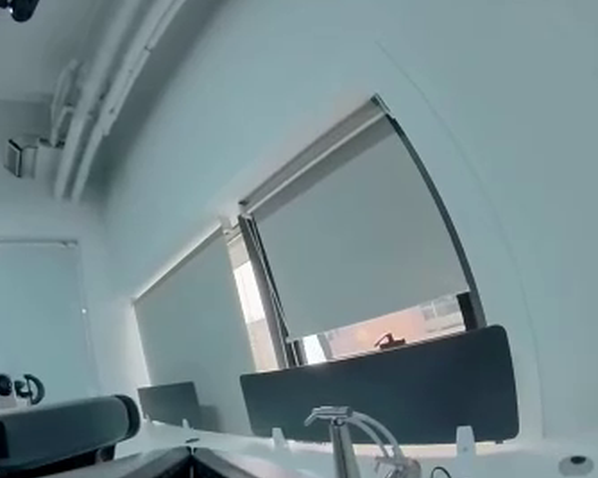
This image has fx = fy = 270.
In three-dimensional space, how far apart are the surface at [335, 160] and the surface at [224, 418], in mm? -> 1325 mm.
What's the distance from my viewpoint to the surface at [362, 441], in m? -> 0.62 m.
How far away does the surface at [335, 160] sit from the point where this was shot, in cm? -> 114 cm.
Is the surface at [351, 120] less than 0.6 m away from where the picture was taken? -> Nope.
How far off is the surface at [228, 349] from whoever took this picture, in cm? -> 123 cm.
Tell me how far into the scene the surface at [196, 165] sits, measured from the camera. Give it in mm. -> 1364 mm.
